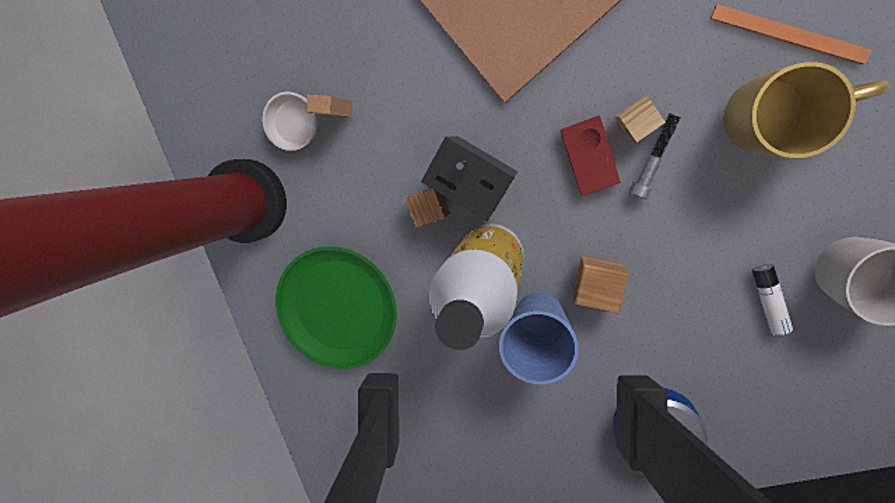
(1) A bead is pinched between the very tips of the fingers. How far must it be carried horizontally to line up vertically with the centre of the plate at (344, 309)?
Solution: approx. 229 mm
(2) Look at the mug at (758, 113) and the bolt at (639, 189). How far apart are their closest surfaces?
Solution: approx. 37 mm
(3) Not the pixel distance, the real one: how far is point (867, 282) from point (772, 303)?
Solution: approx. 83 mm
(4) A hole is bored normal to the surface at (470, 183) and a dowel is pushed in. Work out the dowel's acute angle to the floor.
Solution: approx. 90 deg
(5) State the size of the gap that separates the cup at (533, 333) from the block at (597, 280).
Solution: approx. 12 mm
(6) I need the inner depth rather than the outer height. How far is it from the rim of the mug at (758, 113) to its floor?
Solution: approx. 71 mm
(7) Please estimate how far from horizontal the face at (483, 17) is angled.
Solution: approx. 0 deg
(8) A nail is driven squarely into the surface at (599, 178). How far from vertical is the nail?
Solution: approx. 0 deg
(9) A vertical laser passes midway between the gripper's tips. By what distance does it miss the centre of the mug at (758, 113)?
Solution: approx. 227 mm
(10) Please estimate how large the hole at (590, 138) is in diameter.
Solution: approx. 19 mm
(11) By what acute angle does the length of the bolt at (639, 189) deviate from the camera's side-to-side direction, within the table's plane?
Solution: approx. 70 deg
